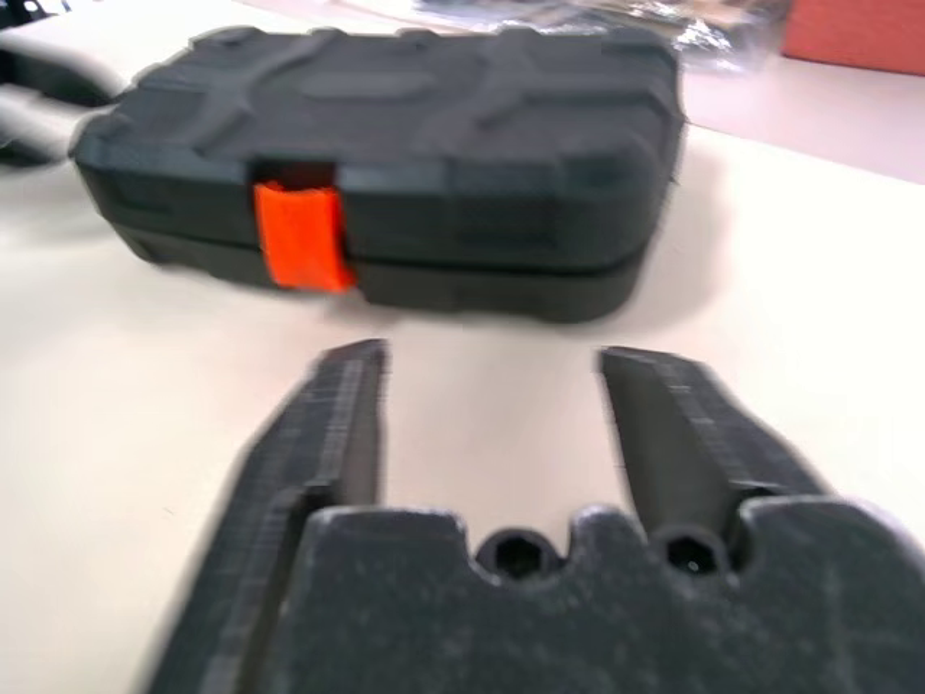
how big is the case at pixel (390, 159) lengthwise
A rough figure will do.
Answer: 9 in.
